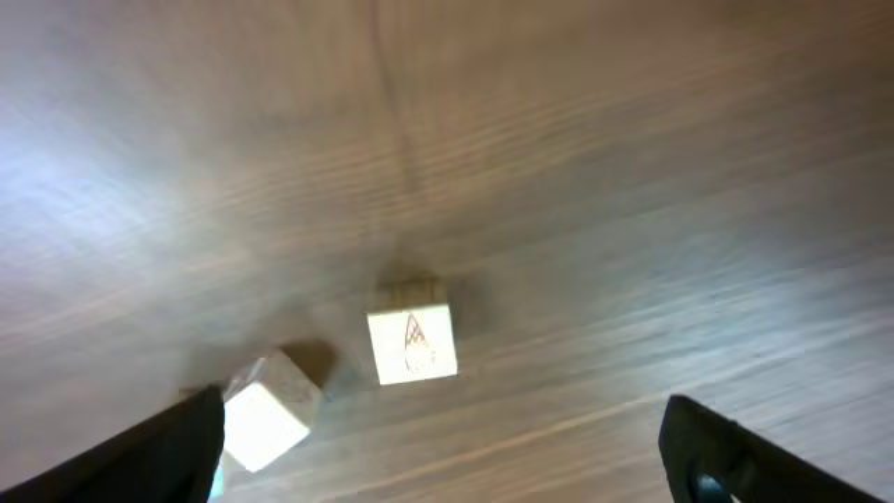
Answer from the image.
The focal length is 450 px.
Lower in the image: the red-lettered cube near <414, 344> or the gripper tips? the gripper tips
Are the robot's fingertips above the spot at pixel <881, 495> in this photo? yes
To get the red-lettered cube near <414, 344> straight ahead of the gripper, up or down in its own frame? down
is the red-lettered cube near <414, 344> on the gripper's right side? no
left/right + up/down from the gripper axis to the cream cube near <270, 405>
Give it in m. left 0.066 m / down 0.054 m
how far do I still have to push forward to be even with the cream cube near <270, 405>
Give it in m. approximately 0.060 m
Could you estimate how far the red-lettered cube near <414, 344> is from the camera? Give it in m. approximately 0.170 m
